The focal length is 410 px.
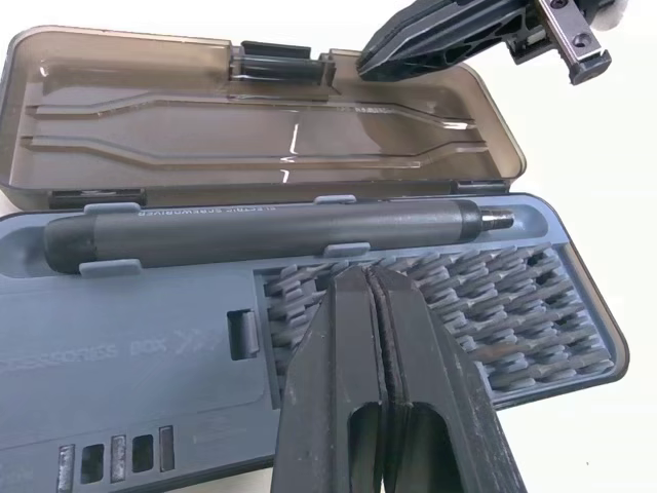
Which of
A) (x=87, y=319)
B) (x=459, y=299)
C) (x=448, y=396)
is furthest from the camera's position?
(x=459, y=299)

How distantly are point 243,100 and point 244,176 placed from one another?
0.138 feet

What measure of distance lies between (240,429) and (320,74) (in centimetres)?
15.1

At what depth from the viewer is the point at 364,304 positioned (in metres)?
0.078

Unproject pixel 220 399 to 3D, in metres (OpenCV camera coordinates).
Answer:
(-0.028, 0.039, 0.104)

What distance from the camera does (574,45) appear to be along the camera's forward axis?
14.9 cm

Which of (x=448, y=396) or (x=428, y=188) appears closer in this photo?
(x=448, y=396)

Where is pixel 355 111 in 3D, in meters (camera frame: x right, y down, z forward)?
(0.013, -0.065, 0.190)

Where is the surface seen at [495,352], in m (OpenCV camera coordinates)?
(0.053, 0.033, 0.127)

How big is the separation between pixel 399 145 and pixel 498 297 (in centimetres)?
8.6

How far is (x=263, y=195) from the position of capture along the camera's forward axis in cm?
14.2

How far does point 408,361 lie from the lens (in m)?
0.065

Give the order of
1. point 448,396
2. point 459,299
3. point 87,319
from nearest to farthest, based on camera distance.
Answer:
1. point 448,396
2. point 87,319
3. point 459,299

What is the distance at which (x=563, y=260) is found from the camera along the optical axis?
150mm

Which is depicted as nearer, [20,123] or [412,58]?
[20,123]

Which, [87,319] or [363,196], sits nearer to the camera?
[87,319]

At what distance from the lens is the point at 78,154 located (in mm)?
146

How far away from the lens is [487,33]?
17.4cm

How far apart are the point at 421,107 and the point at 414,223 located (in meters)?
0.081

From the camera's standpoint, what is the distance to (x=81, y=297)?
11.8cm

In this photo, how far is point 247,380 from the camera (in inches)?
4.20

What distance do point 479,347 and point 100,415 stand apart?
0.108 m

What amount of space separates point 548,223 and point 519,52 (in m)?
0.085
